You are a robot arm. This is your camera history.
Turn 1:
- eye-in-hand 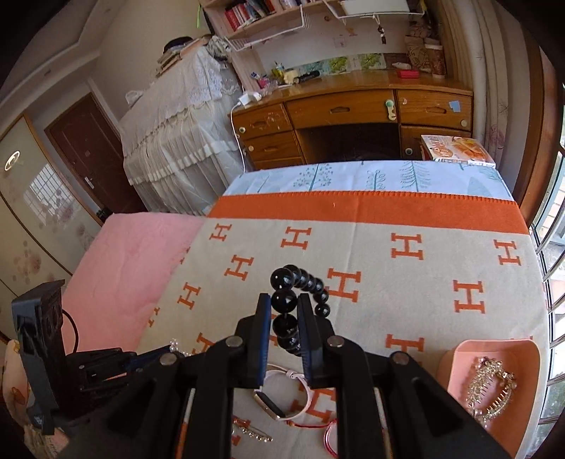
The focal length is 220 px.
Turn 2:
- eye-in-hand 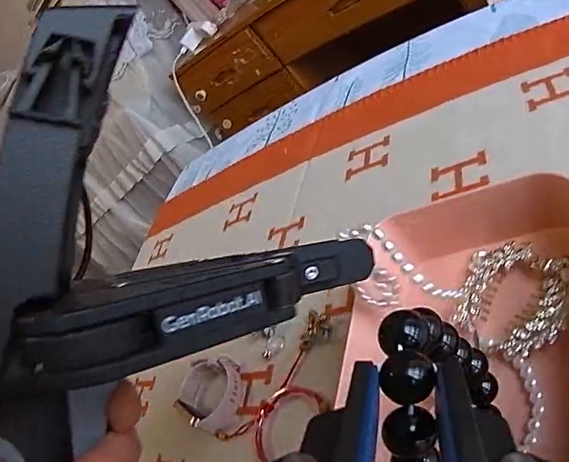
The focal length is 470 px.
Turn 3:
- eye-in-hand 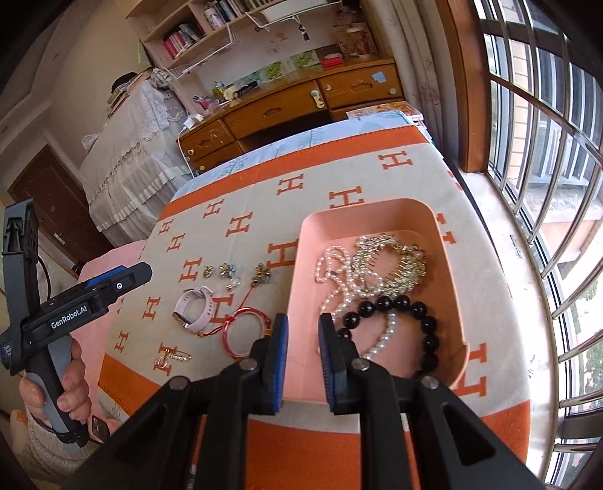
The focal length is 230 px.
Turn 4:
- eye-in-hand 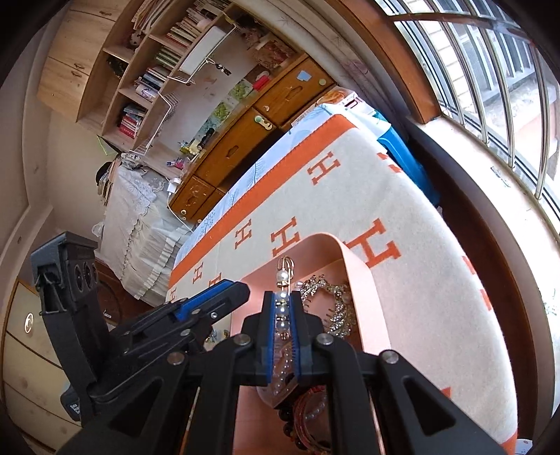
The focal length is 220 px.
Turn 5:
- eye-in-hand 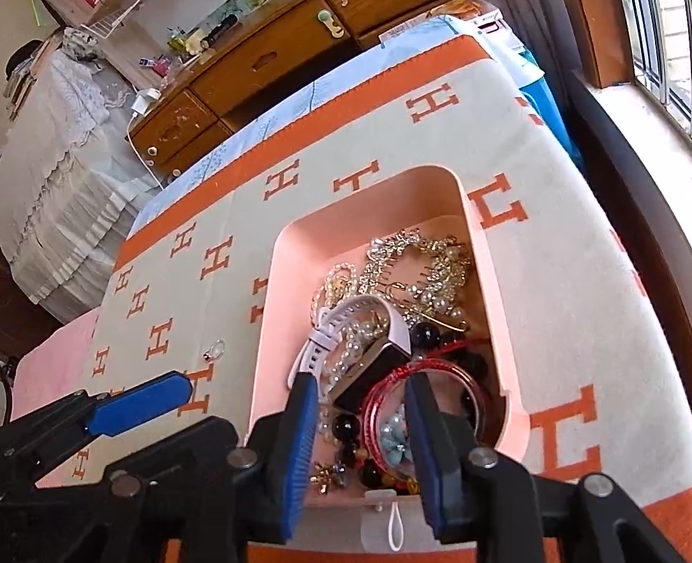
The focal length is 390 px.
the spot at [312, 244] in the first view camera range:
0.332 m
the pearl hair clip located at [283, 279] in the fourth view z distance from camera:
0.133 m
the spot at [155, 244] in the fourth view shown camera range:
1.369 m
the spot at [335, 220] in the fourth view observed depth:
0.219 m
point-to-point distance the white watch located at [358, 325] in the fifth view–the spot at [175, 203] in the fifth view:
0.480 m
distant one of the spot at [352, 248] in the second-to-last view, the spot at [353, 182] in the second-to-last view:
The spot at [353, 182] in the second-to-last view
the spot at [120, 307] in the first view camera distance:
0.632 m
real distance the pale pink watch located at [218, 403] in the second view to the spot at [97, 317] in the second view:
0.269 m
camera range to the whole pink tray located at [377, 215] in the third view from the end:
0.223 m
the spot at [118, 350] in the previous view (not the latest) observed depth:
0.105 m
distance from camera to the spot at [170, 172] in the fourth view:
1.353 m
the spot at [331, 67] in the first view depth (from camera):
0.996 m
